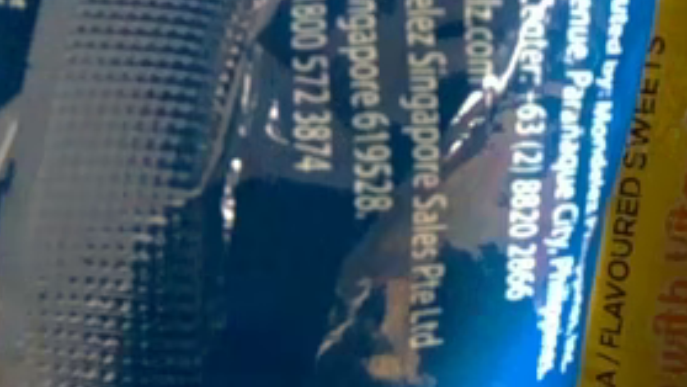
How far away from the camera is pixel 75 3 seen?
6.8 centimetres

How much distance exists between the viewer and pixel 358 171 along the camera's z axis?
6.3 centimetres

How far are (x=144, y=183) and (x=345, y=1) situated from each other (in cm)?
2.0

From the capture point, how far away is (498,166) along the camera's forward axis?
0.063m

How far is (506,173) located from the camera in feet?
0.206

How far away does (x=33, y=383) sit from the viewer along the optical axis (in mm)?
66

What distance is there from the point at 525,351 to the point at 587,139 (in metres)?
0.018

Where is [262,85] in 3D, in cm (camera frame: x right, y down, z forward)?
(-0.6, -0.8, 6.4)

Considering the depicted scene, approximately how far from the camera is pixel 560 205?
6.4 centimetres

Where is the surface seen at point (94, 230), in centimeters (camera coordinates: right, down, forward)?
(-1.8, 0.3, 6.5)

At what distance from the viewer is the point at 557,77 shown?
0.063m

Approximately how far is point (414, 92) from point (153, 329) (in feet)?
0.087

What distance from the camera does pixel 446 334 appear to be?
0.064m

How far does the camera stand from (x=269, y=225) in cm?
6.4

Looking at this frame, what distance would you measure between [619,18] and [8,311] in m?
0.052

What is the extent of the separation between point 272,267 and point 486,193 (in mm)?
17

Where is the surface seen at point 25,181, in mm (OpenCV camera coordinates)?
(-23, -1, 67)
